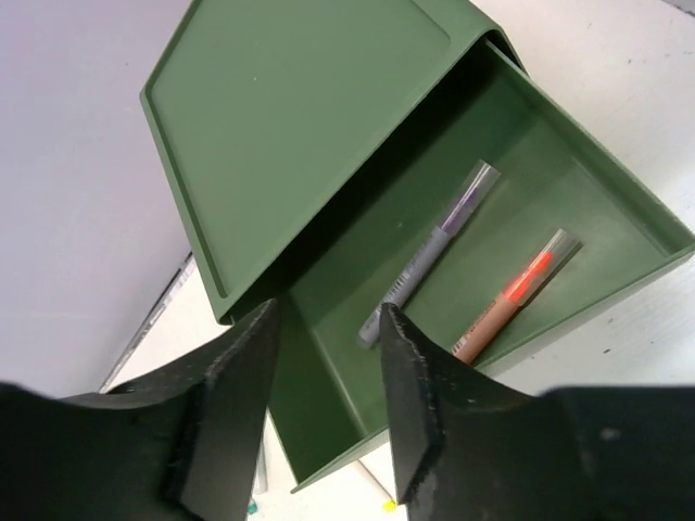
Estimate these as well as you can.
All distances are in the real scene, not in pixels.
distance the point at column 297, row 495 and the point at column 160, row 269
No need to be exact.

~414 mm

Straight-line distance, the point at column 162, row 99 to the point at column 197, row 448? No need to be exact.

~286 mm

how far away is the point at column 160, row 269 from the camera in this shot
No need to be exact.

~687 mm

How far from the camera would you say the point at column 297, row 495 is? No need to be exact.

~467 mm

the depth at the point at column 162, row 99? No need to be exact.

~293 mm

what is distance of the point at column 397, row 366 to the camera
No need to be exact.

~113 mm

